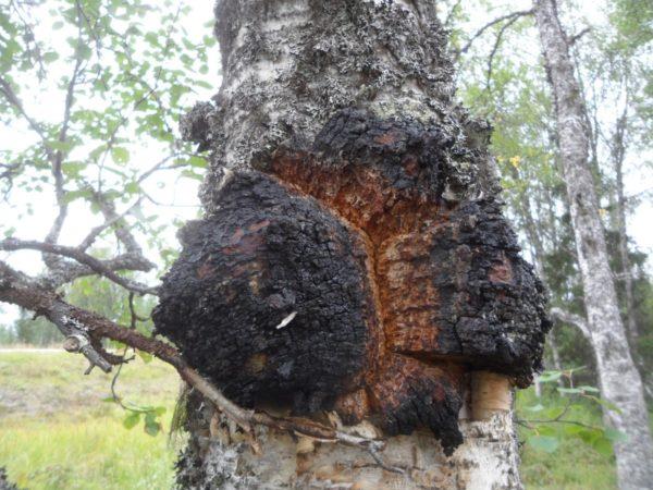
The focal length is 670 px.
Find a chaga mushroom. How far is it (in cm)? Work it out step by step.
Pixel: (356, 280)
Edge pixels: (163, 283), (532, 277)
Size in the image = sqrt((532 - 163)^2 + (283 - 277)^2) = 369 px
Real size ≈ 32.1 cm
Depth = focal length * real size / size in the image = 670 * 32.1 / 369 = 58.3 cm
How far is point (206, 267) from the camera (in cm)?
58.2
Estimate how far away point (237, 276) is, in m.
0.574
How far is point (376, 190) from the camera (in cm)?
60.6
